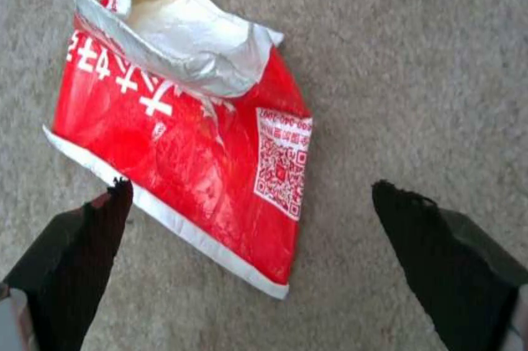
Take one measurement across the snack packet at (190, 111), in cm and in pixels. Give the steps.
Actual span ≈ 15.6 cm
Endpoints: (70, 37), (304, 182)
Span in the image = √((304 - 70)² + (182 - 37)²) = 275 px
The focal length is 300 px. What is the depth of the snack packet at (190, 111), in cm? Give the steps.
Depth = focal length · actual span / span in the image = 300 · 15.6 / 275 = 17.0 cm
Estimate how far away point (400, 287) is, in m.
0.144
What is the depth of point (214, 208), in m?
0.156
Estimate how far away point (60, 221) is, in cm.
9.1
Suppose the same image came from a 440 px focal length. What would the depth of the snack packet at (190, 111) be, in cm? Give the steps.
Depth = focal length · actual span / span in the image = 440 · 15.6 / 275 = 25.0 cm
